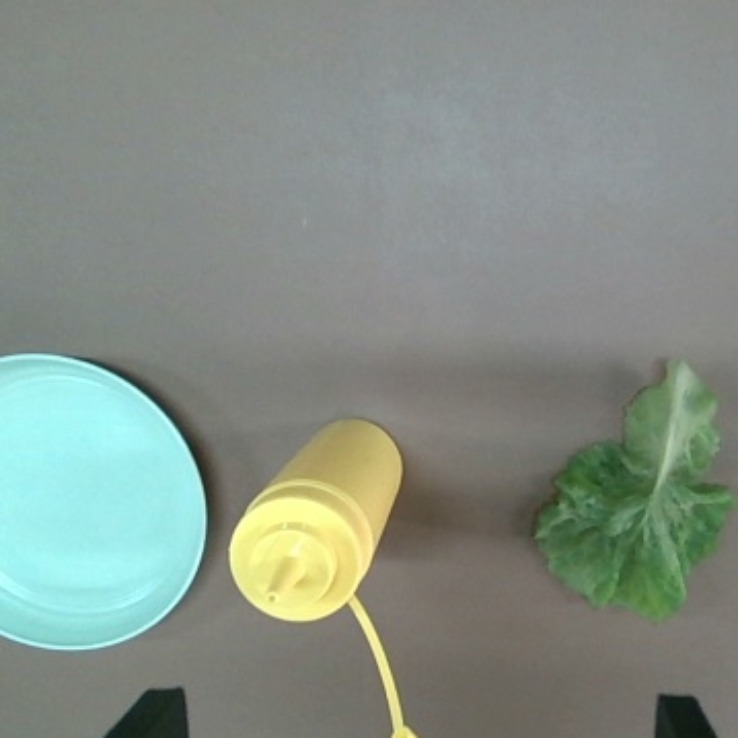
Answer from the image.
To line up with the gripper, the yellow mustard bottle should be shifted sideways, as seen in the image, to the right.
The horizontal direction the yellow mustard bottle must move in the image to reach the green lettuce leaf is right.
